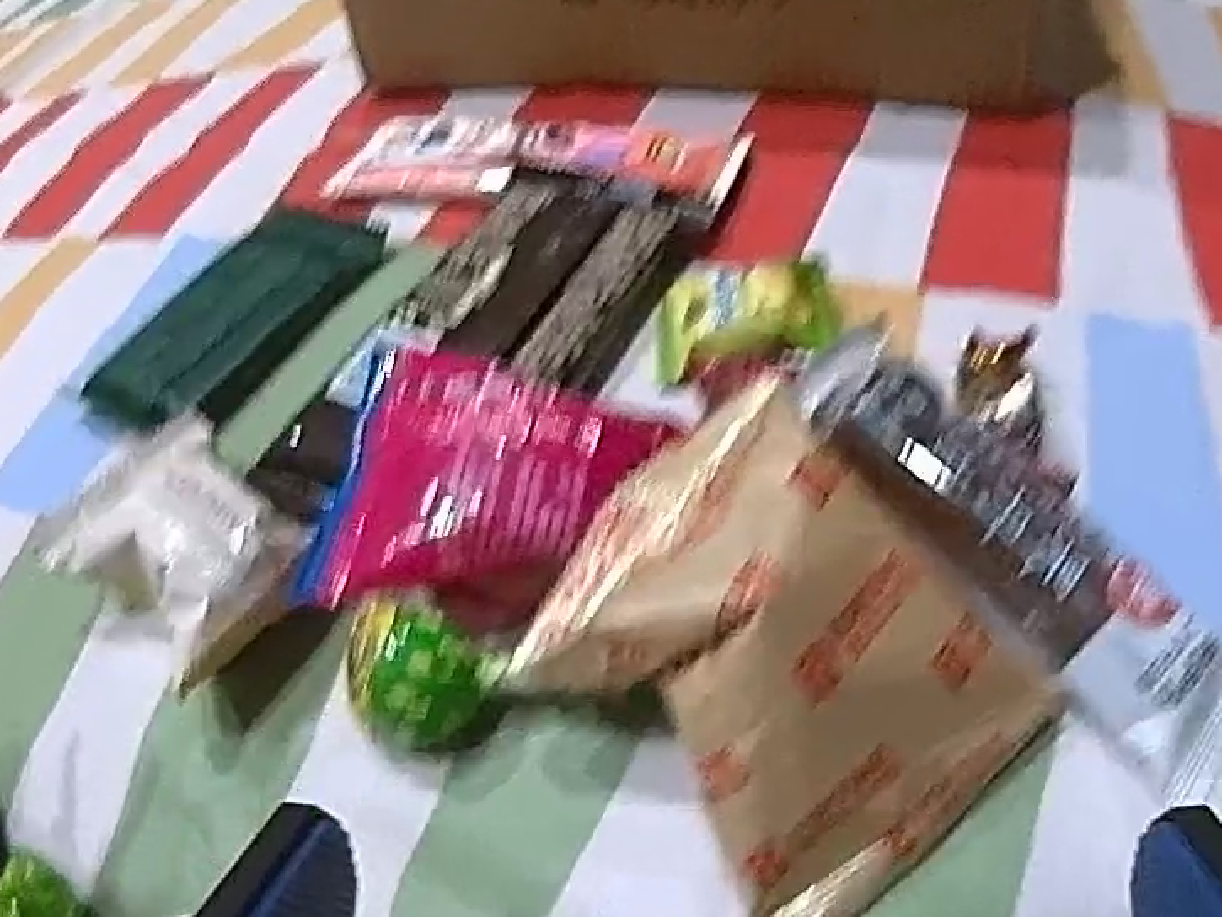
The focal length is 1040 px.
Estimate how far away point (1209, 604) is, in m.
0.19
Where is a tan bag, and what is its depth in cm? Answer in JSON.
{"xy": [831, 686], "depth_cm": 15.0}
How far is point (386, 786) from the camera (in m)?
0.18
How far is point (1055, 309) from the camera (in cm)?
25.1
